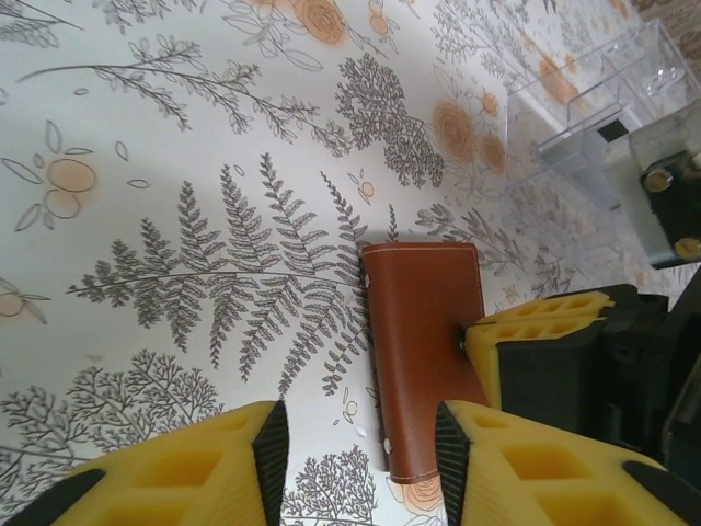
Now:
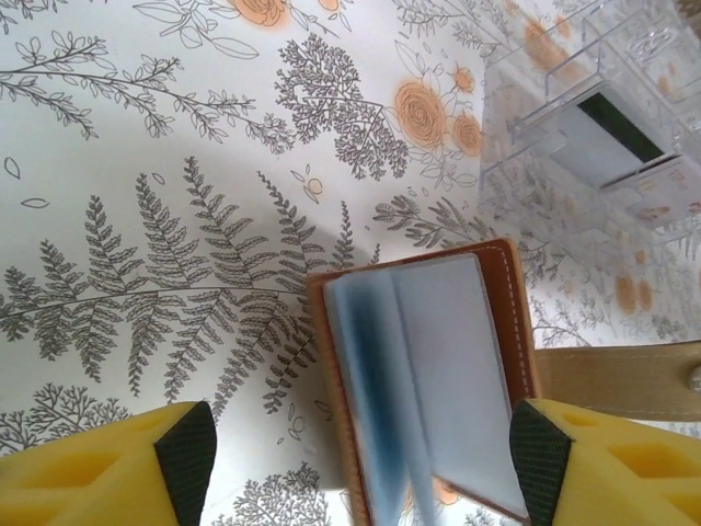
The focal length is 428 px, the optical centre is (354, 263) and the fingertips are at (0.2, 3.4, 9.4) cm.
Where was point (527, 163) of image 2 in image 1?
[543, 184]
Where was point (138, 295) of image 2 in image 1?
[220, 275]
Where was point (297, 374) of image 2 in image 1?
[351, 360]
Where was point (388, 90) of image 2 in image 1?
[427, 108]
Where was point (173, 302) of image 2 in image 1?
[249, 284]
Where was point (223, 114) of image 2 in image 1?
[293, 118]
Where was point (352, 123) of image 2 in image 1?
[398, 135]
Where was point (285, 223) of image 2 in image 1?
[342, 220]
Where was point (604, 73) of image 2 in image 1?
[621, 103]
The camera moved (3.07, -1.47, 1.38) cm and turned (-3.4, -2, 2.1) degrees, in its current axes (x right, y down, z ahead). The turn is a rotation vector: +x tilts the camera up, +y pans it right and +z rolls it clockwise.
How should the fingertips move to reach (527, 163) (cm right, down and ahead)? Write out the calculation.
Match in image 1: (543, 184)
Lens distortion: small
With the camera's turn undone = (543, 184) rotated by (3.4, 2, -2.1) degrees = (560, 148)
Parallax in x = 560 - 527 = 33 px
Pixels from centre = 560 - 354 = 206 px
Depth = (focal length · move right - pixels from centre · move ahead) / parallax = (428 · 3.07 - 206 · 1.38) / 33 = (1313.96 - 284.28) / 33 = 1029.68 / 33 = 31.2 cm
Right of the camera = (x - centre x) · depth / focal length = (527 - 354) · 31.2 / 428 = 12.6 cm
Down from the camera = (y - centre y) · depth / focal length = (163 - 263) · 31.2 / 428 = -7.3 cm
Offset = (right, down, depth) - fingertips = (12.6, -7.3, 31.2) - (0.2, 3.4, 9.4) = (12.4, -10.7, 21.8) cm
If I closed now, would that point be between the fingertips? no
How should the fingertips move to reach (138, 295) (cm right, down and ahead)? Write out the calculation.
Match in image 1: (220, 275)
Lens distortion: small
With the camera's turn undone = (220, 275) rotated by (3.4, 2, -2.1) degrees = (236, 254)
Parallax in x = 236 - 138 = 98 px
Pixels from centre = 236 - 354 = -118 px
Depth = (focal length · move right - pixels from centre · move ahead) / parallax = (428 · 3.07 - (-118) · 1.38) / 98 = (1313.96 - (-162.84)) / 98 = 1476.8 / 98 = 15.1 cm
Right of the camera = (x - centre x) · depth / focal length = (138 - 354) · 15.1 / 428 = -7.6 cm
Down from the camera = (y - centre y) · depth / focal length = (295 - 263) · 15.1 / 428 = 1.1 cm
Offset = (right, down, depth) - fingertips = (-7.6, 1.1, 15.1) - (0.2, 3.4, 9.4) = (-7.8, -2.3, 5.7) cm
If I closed now, would that point be between the fingertips? no
